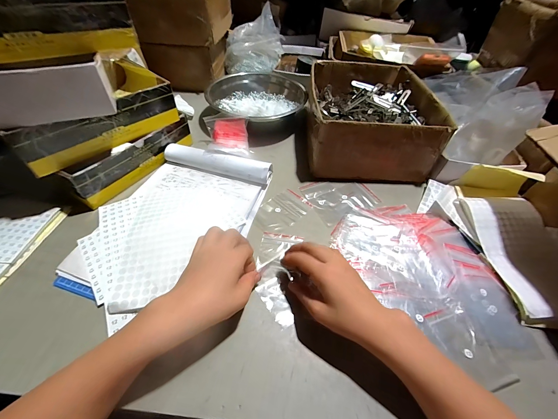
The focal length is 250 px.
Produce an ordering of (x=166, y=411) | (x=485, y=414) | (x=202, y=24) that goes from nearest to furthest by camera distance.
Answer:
(x=485, y=414) < (x=166, y=411) < (x=202, y=24)

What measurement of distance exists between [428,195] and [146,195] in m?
0.531

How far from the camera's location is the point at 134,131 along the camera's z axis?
1.434 feet

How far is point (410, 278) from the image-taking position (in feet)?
1.228

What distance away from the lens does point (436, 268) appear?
385 millimetres

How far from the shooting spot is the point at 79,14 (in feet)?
0.997

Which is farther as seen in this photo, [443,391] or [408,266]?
[408,266]

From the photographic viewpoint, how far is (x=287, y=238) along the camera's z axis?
0.415m

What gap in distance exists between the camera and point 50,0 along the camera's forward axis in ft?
0.929

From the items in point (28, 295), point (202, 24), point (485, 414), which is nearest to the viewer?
point (485, 414)

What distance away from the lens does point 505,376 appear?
0.978 ft

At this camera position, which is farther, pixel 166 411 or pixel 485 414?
pixel 166 411

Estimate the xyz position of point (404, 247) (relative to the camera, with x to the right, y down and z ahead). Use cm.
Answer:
(20.5, 6.2, 40.3)

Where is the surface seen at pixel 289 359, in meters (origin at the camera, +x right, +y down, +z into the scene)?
(0.013, 0.183, 0.301)

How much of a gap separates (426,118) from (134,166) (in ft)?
1.982

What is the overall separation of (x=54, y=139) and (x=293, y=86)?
491mm

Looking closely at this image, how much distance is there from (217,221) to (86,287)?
0.196 m

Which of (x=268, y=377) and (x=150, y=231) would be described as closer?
(x=268, y=377)

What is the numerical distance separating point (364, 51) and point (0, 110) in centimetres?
80.5

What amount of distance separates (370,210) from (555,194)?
0.311m

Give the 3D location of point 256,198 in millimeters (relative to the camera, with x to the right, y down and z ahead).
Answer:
(-42, -21, 459)

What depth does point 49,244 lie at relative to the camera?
37.9cm

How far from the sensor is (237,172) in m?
0.464
